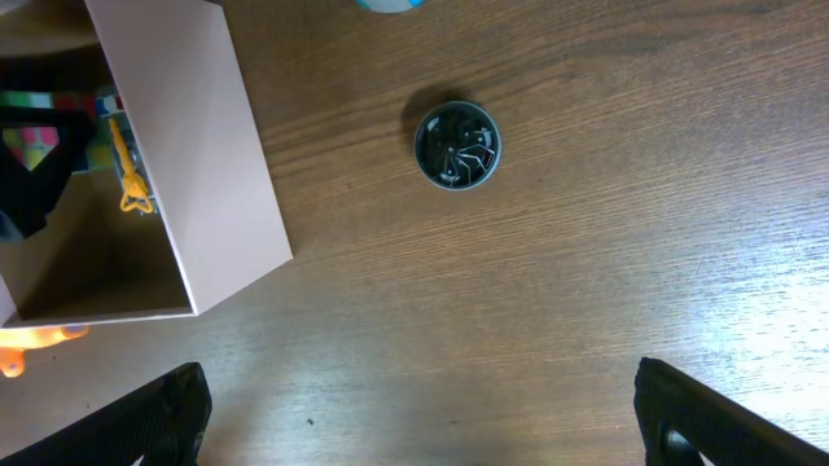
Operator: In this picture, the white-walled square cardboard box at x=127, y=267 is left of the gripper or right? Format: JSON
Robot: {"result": "left"}
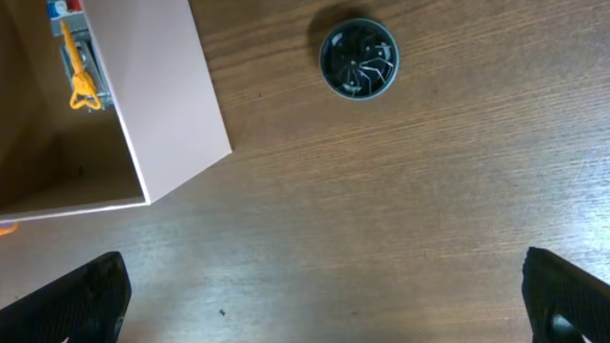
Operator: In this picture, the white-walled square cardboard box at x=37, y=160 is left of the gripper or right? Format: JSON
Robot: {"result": "left"}
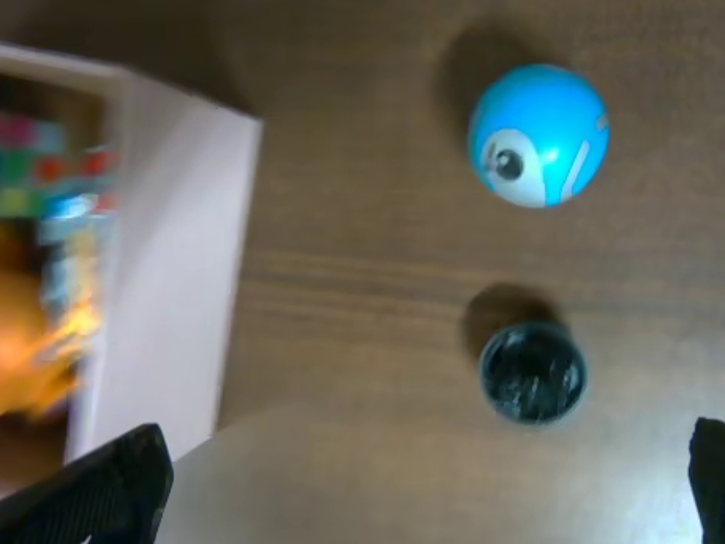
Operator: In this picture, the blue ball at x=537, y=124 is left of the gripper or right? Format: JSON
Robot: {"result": "right"}
